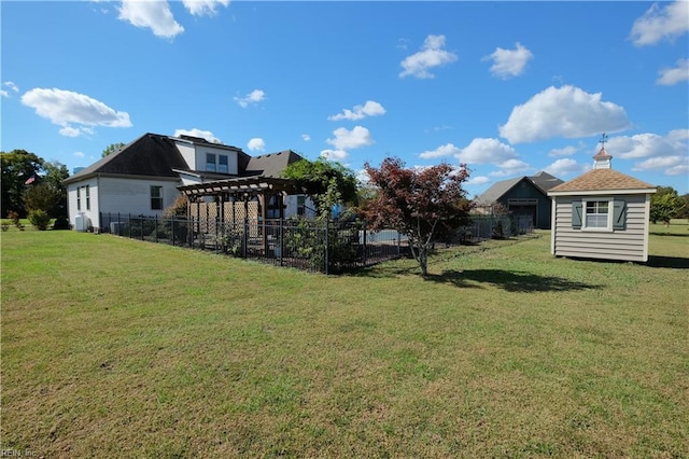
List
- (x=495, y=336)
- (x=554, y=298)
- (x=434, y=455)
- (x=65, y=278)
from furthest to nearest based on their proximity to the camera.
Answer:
(x=65, y=278) > (x=554, y=298) > (x=495, y=336) > (x=434, y=455)

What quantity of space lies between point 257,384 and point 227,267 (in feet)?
21.6

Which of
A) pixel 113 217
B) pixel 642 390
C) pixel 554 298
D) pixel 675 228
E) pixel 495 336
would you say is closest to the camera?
pixel 642 390

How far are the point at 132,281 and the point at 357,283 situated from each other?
484 cm

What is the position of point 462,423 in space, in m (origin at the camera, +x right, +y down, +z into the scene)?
(0.91, 1.49, 2.67)

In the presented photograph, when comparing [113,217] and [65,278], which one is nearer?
[65,278]

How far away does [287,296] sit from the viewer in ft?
21.0

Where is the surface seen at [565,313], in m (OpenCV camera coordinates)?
(3.51, 1.32, 5.51)

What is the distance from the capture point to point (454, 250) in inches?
562

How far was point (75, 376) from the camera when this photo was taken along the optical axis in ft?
10.9

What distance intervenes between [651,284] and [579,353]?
5524 mm

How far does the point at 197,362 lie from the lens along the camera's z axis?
143 inches

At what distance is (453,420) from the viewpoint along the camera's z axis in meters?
2.71

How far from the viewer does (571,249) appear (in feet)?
38.6

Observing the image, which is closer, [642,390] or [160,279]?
[642,390]

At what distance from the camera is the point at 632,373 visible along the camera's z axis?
3488 millimetres

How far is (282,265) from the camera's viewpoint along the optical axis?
380 inches

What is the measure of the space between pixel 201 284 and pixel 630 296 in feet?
27.7

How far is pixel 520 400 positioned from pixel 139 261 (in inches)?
412

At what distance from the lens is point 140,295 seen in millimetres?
6305

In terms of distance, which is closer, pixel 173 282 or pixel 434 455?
pixel 434 455

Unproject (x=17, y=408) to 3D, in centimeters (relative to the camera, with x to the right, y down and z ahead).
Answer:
(-265, 145, 281)

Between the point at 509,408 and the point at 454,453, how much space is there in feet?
2.59
